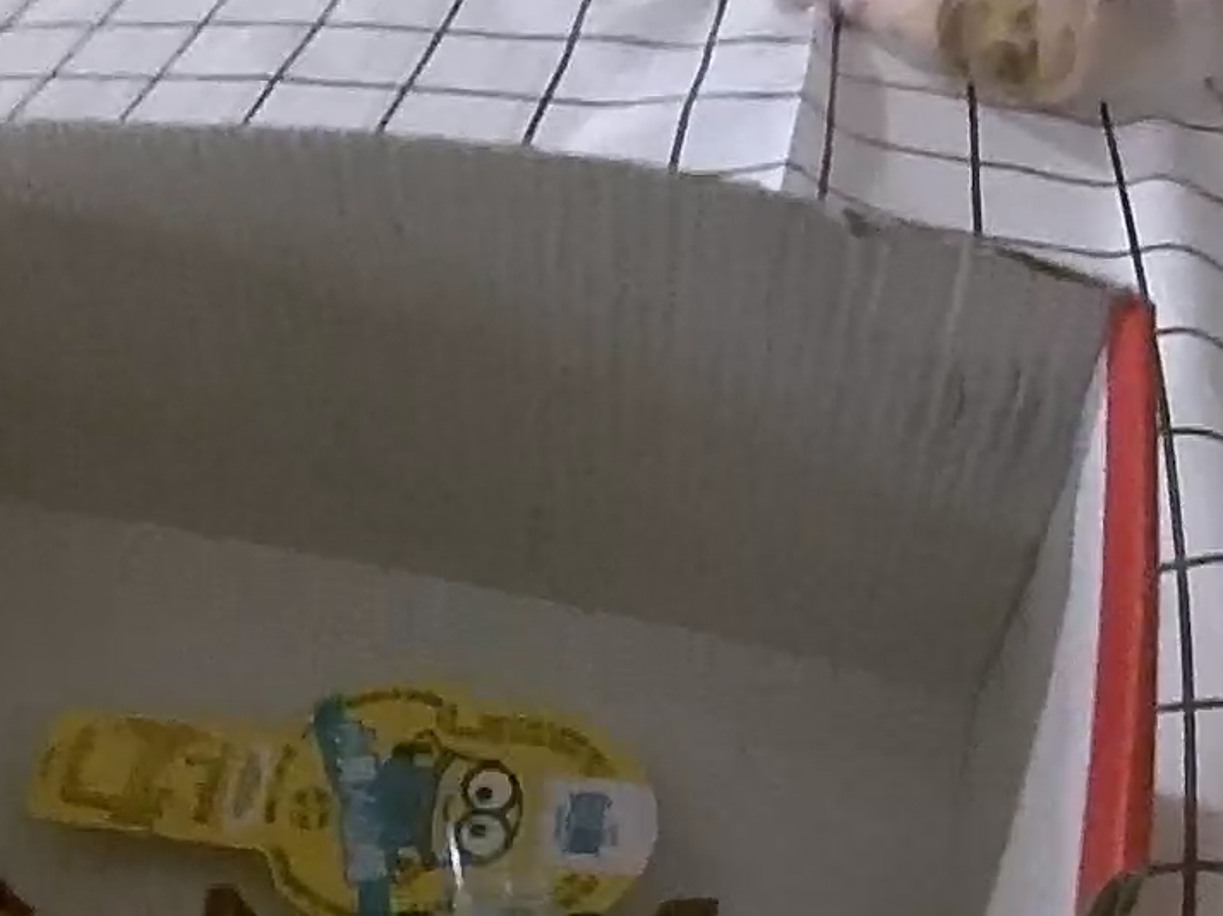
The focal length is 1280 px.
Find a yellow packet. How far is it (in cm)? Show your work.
Location: (398, 789)
Endpoints: (128, 832), (651, 792)
Size in the image = sqrt((651 - 128)**2 + (832 - 792)**2) = 525 px
Physical size ~ 9.9 cm
Distance = focal length * physical size / size in the image = 1280 * 9.9 / 525 = 24.1 cm
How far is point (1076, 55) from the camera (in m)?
0.351
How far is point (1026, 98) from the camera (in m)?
0.369
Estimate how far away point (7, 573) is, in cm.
28.7
